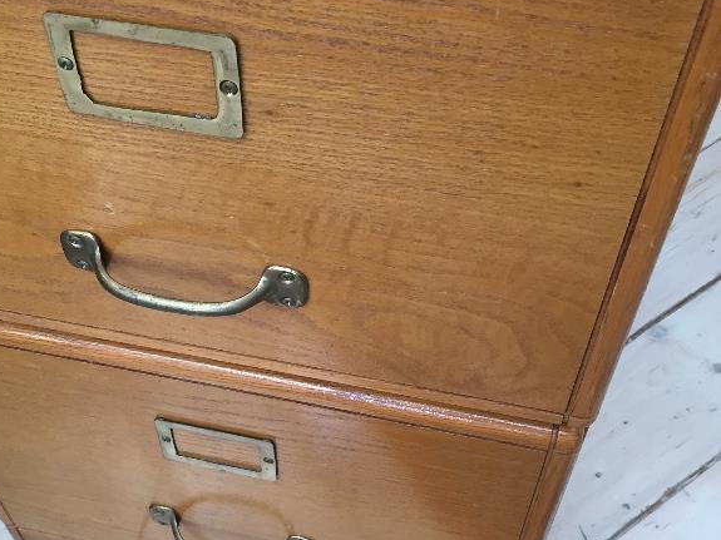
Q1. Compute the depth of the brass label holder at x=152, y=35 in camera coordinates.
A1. 0.646 metres

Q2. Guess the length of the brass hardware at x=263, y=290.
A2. 0.124 metres

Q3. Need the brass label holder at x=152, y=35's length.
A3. 0.090 metres

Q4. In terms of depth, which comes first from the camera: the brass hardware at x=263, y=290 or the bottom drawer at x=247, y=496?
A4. the brass hardware

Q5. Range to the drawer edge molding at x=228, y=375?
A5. 0.819 metres

